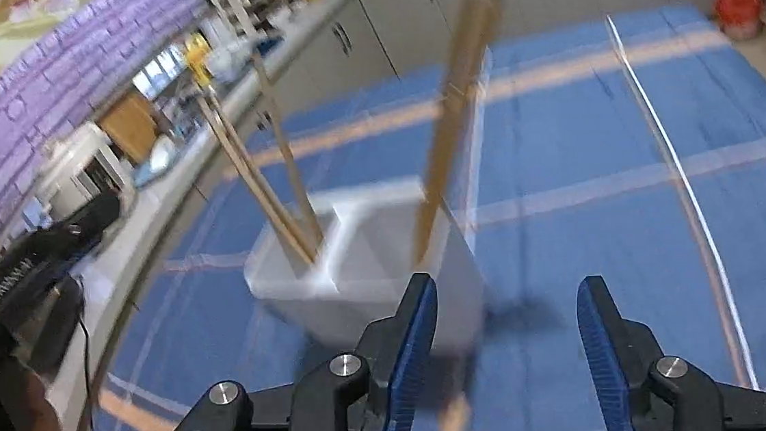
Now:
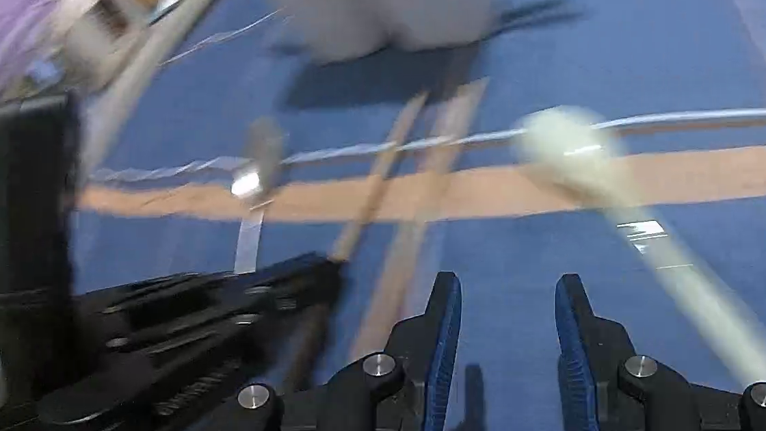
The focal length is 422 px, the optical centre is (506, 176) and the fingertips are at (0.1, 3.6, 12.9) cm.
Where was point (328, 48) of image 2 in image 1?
[324, 336]
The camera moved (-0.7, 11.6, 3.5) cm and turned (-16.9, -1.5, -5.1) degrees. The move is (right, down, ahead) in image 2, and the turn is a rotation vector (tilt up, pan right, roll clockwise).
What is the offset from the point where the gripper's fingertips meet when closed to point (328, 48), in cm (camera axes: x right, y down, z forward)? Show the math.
Match in image 1: (324, 336)
Lens distortion: too large to triangulate
Depth by eye ≈ 27.6 cm
Right of the camera ≈ -12.8 cm
Down from the camera ≈ -9.2 cm
From the fingertips = (right, down, depth) - fingertips = (-12.8, -9.2, 27.6) - (0.1, 3.6, 12.9) = (-12.9, -12.8, 14.7) cm
Between the fingers? no
